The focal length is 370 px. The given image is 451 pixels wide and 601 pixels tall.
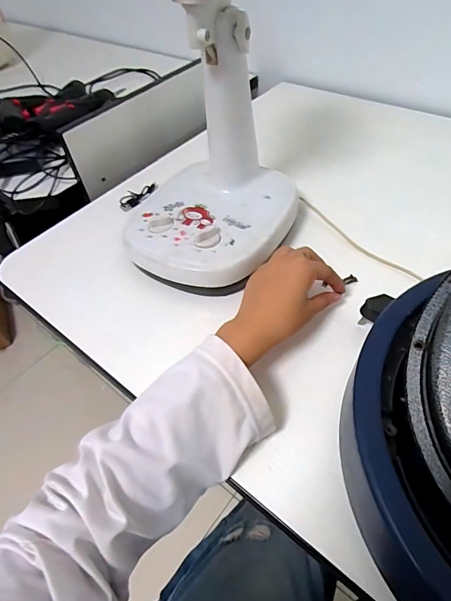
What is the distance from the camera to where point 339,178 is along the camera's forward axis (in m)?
0.64

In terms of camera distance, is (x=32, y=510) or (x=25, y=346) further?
(x=25, y=346)

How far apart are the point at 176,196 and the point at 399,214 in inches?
15.23

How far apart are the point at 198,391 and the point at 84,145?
0.47 metres

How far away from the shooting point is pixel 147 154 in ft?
2.19

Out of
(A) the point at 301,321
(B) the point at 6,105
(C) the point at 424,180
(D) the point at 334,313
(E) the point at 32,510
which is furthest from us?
(B) the point at 6,105

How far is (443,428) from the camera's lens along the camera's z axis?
0.830ft

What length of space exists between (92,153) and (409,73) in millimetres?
690

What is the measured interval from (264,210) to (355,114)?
14.70 inches

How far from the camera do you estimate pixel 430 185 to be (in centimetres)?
62.3

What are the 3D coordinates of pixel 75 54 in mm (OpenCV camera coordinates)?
(-398, -652, 991)

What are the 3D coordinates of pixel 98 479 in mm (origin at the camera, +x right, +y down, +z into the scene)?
(-89, 126, 263)

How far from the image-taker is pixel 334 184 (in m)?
0.64

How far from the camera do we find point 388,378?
28.7 cm

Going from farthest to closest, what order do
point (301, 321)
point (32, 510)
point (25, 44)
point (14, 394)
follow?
point (14, 394), point (25, 44), point (301, 321), point (32, 510)

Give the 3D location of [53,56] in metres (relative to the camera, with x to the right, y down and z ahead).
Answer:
(-0.435, -0.615, 0.944)

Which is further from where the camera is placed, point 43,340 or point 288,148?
point 43,340

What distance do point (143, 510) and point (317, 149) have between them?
1.957 feet

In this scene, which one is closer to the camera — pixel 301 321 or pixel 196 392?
pixel 196 392

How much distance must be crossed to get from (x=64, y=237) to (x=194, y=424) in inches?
15.84

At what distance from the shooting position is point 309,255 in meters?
0.39

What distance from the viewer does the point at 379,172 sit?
0.64 m

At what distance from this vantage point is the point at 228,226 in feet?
1.42
